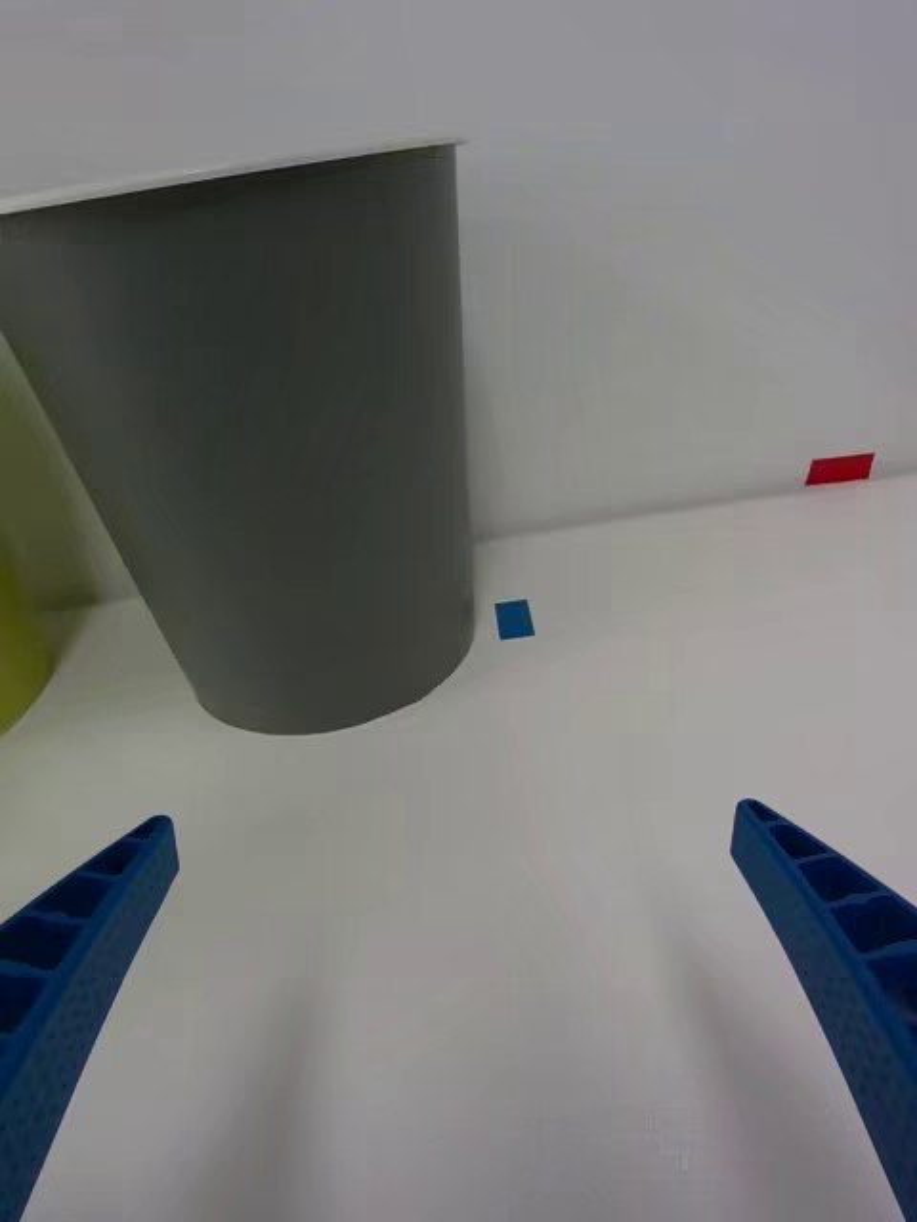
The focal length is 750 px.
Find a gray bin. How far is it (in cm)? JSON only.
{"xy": [276, 422], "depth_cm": 26.2}
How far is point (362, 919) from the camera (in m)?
0.259
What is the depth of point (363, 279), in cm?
25.0
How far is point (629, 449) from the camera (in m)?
0.476
